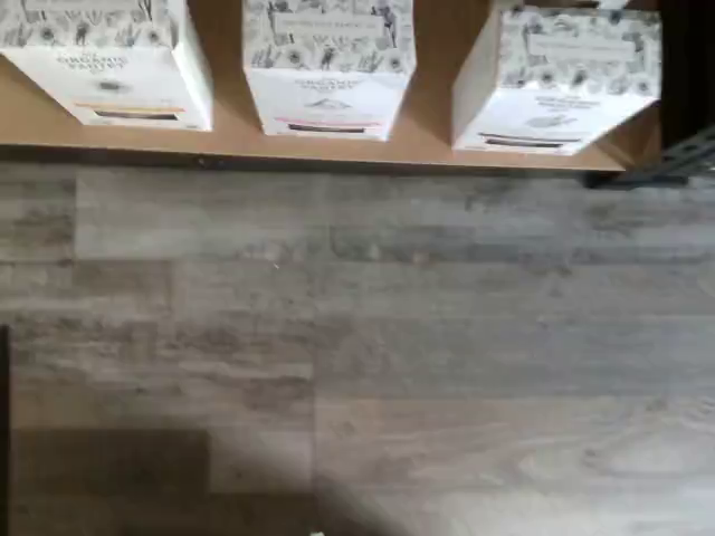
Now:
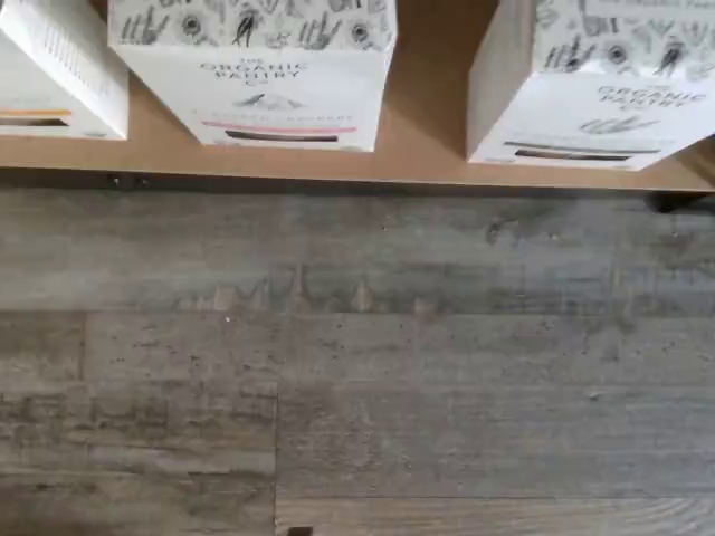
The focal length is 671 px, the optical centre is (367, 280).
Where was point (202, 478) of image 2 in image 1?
[259, 383]
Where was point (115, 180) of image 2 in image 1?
[200, 161]
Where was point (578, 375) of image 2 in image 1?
[532, 307]
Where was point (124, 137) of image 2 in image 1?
[210, 129]
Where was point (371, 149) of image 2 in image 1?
[384, 138]
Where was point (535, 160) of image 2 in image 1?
[499, 147]
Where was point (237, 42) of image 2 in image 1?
[321, 68]
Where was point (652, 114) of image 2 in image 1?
[571, 114]
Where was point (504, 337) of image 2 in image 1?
[478, 279]
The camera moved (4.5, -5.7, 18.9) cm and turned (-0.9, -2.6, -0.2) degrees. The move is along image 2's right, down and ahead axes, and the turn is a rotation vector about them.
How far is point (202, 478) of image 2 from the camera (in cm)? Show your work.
In image 1: (259, 383)
Lens distortion: small
Corrected for the turn = (259, 383) rotated by (0.9, 2.6, 0.2) degrees = (290, 371)
Disparity in y = 371 - 478 = -107 px
Pixels from centre = 371 - 280 = 91 px
Depth = (focal length × move down - pixels from centre × move ahead) / disparity = (671 × (-5.7) - 91 × 18.9) / (-107) = (-3824.7 - 1719.9) / (-107) = -5544.6 / (-107) = 51.8 cm
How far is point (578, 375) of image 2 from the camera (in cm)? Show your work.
In image 1: (532, 307)
Lens distortion: small
Corrected for the turn = (532, 307) rotated by (0.9, 2.6, 0.2) degrees = (565, 297)
Disparity in y = 297 - 375 = -78 px
Pixels from centre = 297 - 280 = 17 px
Depth = (focal length × move down - pixels from centre × move ahead) / disparity = (671 × (-5.7) - 17 × 18.9) / (-78) = (-3824.7 - 321.3) / (-78) = -4146 / (-78) = 53.2 cm
